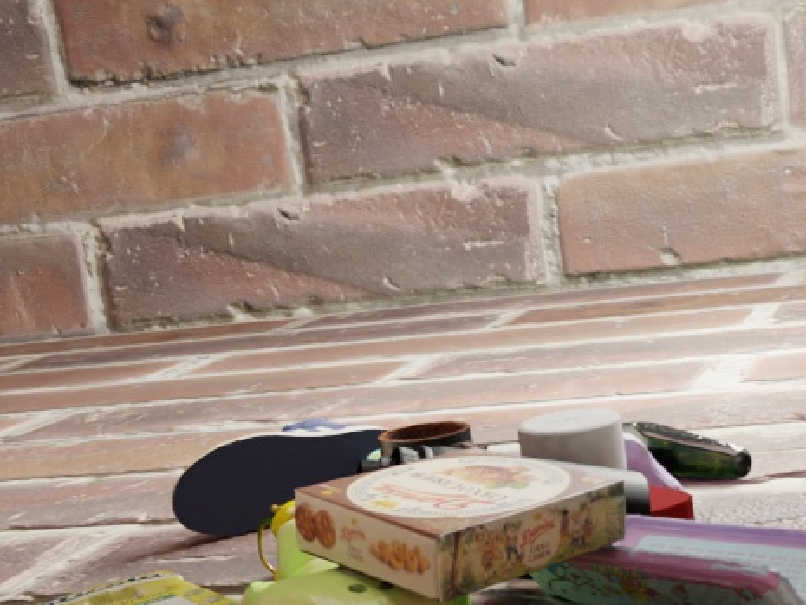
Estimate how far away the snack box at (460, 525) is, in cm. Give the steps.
Opposite edges: (302, 546), (621, 477)
Physical span across the line of sight ≈ 19.6 cm
Span in the image = sqrt((621 - 302)^2 + (546 - 477)^2) = 326 px
Focal length ≈ 1590 px
Distance from the camera = focal length * physical span / span in the image = 1590 * 19.6 / 326 = 95.6 cm
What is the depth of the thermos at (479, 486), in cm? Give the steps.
Opposite edges: (349, 493), (620, 527)
Physical span across the line of sight ≈ 19.2 cm
Span in the image = sqrt((620 - 349)^2 + (527 - 493)^2) = 273 px
Distance from the camera = focal length * physical span / span in the image = 1590 * 19.2 / 273 = 111.8 cm
